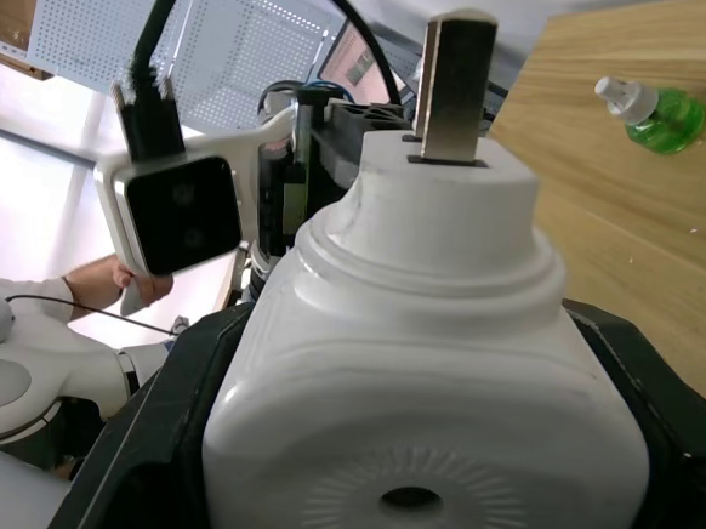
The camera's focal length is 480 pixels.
- Tell me: the spot at pixel x=449, y=257 or the spot at pixel x=280, y=123, which is nearer the camera?
[1] the spot at pixel x=449, y=257
[2] the spot at pixel x=280, y=123
- 1
- Less than 10 cm from the camera: is that where the spot at pixel x=158, y=3 is?
[1] No
[2] Yes
- 1
- The spot at pixel x=636, y=250: how much farther than the spot at pixel x=559, y=470?
[1] 26 cm
[2] 55 cm
[3] 38 cm
- 1
- Find the depth of the spot at pixel x=609, y=294.
[1] 15 cm
[2] 33 cm
- 2
- What's the depth to the spot at pixel x=341, y=95?
[1] 18 cm
[2] 34 cm
- 1
- If you measured straight from the spot at pixel x=280, y=123 to the spot at pixel x=341, y=95 with a ruler, what would you get (centimeters)? Round it.
- 3 cm
- How far does the spot at pixel x=636, y=250 sit from the spot at pixel x=609, y=294?
[1] 2 cm
[2] 3 cm
- 2
